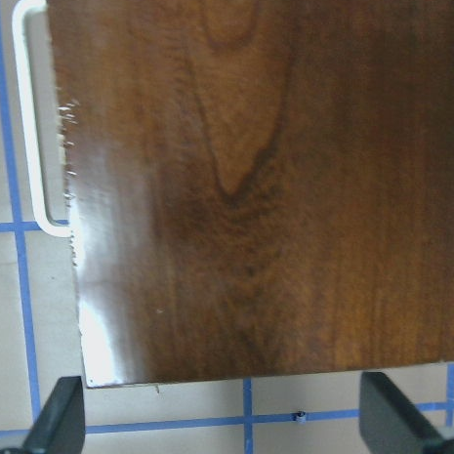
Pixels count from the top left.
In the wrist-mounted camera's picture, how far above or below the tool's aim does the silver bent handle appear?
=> 18.8 centimetres up.
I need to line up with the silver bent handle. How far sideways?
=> 11.5 centimetres to the left.
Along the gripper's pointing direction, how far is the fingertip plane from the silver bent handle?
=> 17.0 centimetres.
